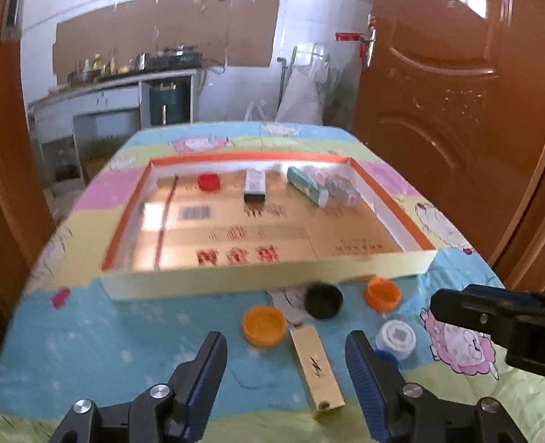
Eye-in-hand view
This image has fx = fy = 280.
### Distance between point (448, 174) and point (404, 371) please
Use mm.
644

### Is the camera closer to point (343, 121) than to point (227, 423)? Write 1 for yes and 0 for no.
0

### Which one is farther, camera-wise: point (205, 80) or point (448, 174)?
point (205, 80)

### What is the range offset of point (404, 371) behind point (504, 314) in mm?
76

